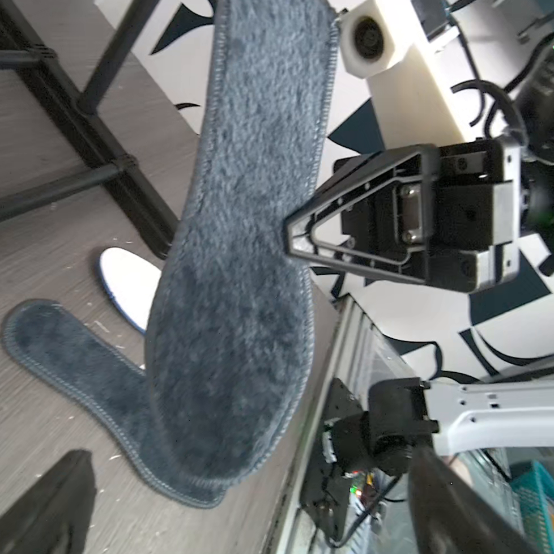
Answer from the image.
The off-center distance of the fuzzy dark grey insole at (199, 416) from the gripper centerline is 0.021 meters to the left.
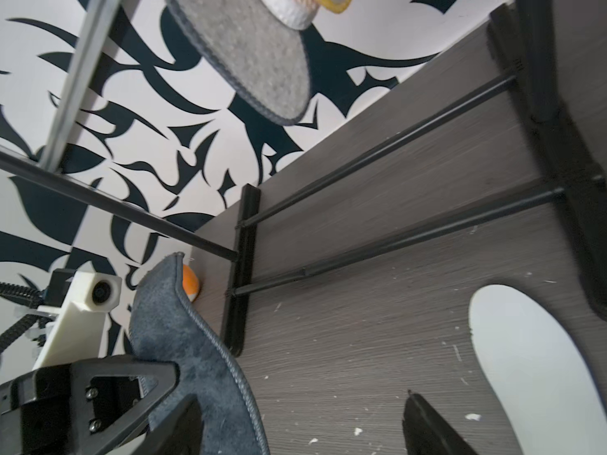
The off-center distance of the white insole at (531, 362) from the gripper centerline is 0.202 meters to the right.
